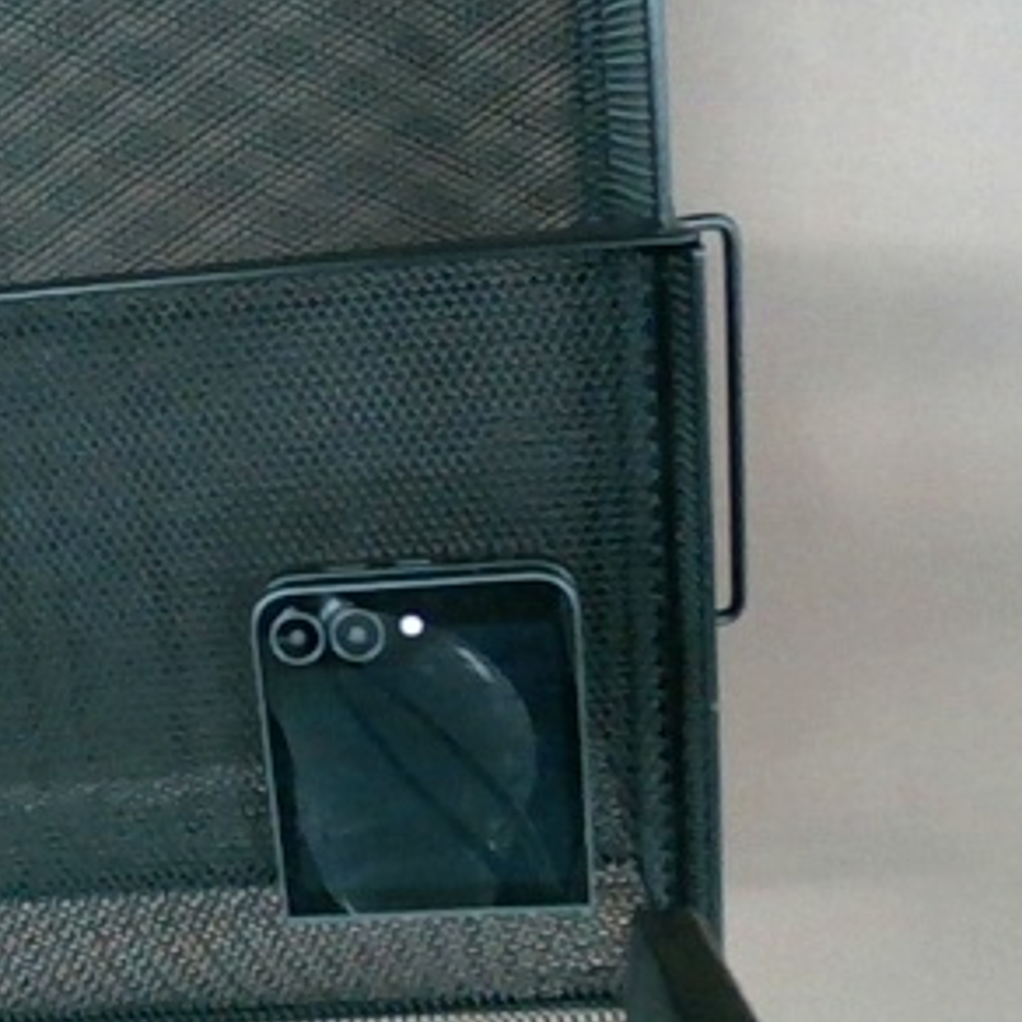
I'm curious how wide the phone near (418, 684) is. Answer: 7.1 cm
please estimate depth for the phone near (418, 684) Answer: 29.8 cm
